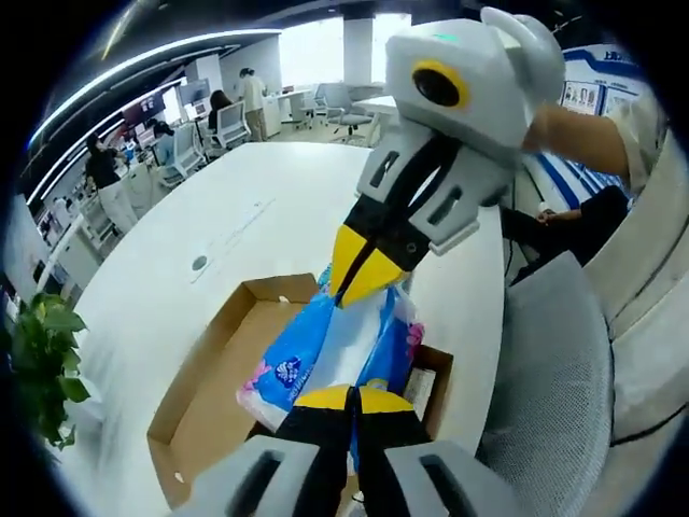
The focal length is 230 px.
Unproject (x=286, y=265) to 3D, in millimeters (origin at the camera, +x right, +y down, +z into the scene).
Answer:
(-125, -28, 404)

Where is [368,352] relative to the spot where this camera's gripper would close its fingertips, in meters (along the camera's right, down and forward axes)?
(0.011, -0.006, 0.011)

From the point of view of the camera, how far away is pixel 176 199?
619mm

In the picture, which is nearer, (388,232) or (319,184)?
(388,232)

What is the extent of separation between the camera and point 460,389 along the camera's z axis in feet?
0.872

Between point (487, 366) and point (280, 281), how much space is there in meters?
0.319

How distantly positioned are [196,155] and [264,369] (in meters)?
2.860

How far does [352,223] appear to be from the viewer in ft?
0.431

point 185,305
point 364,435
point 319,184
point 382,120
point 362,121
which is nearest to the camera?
point 364,435

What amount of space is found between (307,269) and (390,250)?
29.3cm

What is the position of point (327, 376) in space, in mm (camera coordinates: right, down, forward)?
(-16, 56, 124)

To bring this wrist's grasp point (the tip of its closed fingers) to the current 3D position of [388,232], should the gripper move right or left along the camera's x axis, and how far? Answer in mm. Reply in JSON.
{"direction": "right", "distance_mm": 21}

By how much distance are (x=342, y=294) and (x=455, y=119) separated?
0.120 m

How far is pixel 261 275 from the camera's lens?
39.0 centimetres

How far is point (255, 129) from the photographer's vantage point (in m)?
2.528

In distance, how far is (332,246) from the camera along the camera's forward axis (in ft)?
1.415

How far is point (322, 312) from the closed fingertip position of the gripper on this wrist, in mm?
39

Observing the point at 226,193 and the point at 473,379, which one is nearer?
the point at 473,379

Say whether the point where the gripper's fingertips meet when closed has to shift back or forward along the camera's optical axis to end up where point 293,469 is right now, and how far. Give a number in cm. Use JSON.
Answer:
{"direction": "back", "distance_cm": 8.1}

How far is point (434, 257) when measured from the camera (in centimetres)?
41.2

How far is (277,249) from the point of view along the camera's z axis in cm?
42.9

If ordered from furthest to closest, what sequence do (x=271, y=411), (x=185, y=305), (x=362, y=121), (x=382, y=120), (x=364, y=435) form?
1. (x=362, y=121)
2. (x=382, y=120)
3. (x=185, y=305)
4. (x=271, y=411)
5. (x=364, y=435)

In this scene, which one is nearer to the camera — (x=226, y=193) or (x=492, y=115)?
(x=492, y=115)

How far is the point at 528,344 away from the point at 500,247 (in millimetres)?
244

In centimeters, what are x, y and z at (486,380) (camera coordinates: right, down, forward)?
(19.2, 14.7, 26.9)

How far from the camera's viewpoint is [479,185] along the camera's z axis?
0.323 feet

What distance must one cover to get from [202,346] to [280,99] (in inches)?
174.07
